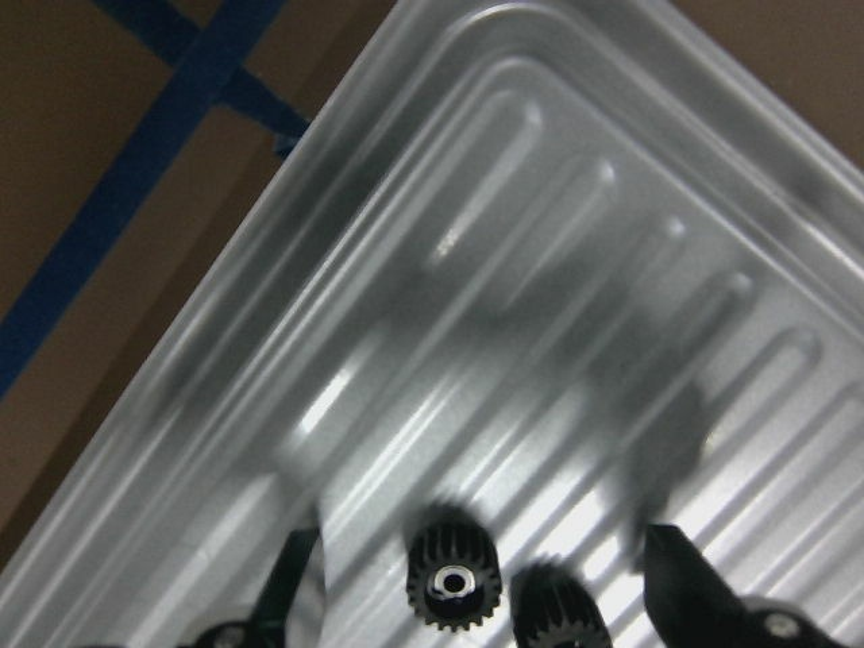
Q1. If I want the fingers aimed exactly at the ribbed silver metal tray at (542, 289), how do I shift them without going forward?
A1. 12 millimeters right and 67 millimeters up

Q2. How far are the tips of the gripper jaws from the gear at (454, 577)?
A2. 19 millimeters

